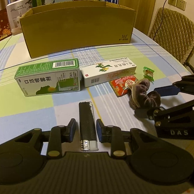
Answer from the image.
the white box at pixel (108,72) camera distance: 21.5 cm
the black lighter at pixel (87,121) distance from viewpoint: 15.8 cm
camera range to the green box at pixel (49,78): 17.3 cm
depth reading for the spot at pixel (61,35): 25.6 cm
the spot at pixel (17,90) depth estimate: 20.0 cm
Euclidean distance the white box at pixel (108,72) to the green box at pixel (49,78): 11.1 cm
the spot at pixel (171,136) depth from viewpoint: 9.5 cm
